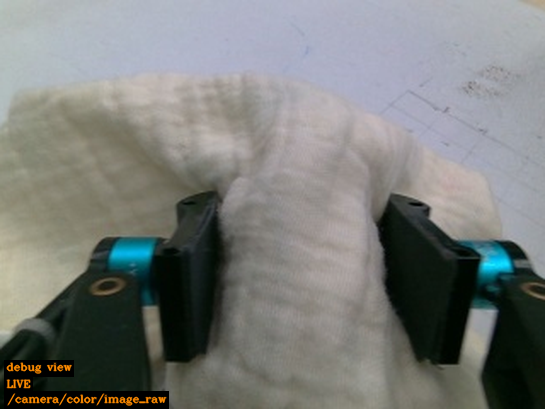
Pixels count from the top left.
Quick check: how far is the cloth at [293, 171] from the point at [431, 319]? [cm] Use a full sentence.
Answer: The real-world distance between the cloth at [293, 171] and the point at [431, 319] is approximately 4.5 centimeters.
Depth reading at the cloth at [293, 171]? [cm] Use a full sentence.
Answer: Along the camera's viewing axis, the cloth at [293, 171] is 9.2 centimeters out.
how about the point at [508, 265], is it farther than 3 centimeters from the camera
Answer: yep
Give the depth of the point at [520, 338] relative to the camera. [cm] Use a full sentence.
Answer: The estimated depth of the point at [520, 338] from the camera is 6.2 centimeters.
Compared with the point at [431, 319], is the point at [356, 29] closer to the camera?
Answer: nope
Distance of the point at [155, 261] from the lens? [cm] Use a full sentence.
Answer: As far as I can tell, the point at [155, 261] is 7.2 centimeters from the camera.
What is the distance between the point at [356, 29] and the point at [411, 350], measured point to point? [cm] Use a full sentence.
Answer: A straight line from the point at [356, 29] to the point at [411, 350] would be 22.9 centimeters long.
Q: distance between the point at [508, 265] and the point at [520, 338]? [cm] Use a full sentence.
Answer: distance from the point at [508, 265] to the point at [520, 338] is roughly 2.2 centimeters
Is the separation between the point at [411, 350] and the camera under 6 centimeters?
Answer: nope
